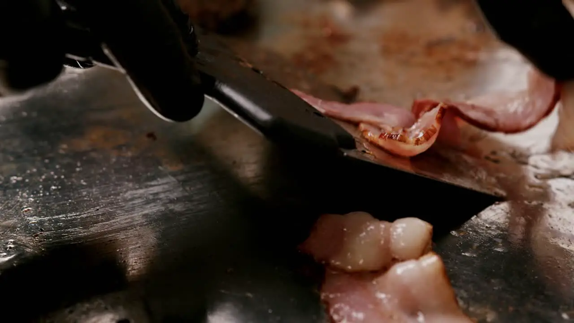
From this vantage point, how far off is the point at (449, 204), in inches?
It's about 10.7in away.
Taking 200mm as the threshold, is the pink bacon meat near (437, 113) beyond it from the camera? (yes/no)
Yes.
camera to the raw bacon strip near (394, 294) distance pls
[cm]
Looks like 24.2cm.
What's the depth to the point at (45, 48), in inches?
Maybe 8.6in.
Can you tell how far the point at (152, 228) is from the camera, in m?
It's about 0.263m away.
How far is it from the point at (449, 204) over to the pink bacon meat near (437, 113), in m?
My estimate is 0.042m.
